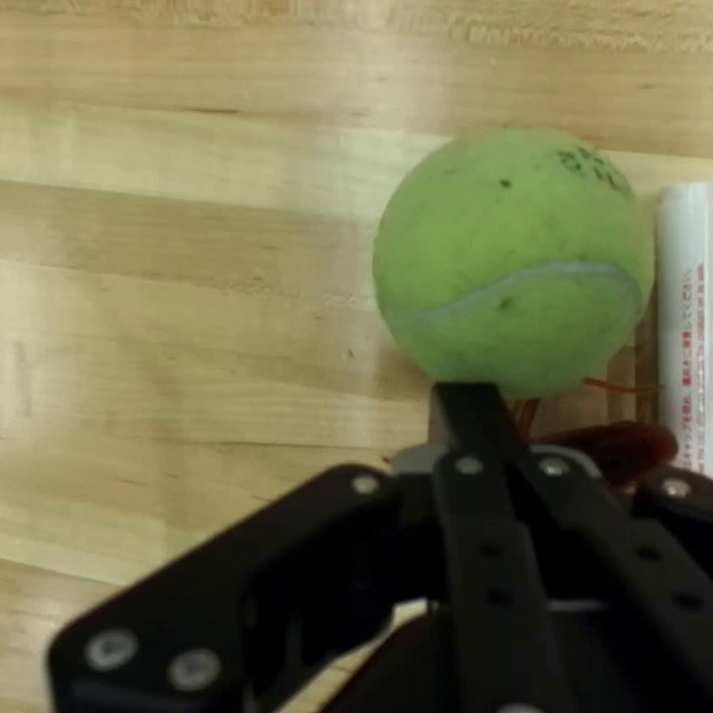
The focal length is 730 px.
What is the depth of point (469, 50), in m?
0.20
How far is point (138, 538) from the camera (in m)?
0.24
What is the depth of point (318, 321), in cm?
22.2
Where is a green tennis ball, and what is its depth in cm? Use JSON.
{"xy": [514, 239], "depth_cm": 13.6}
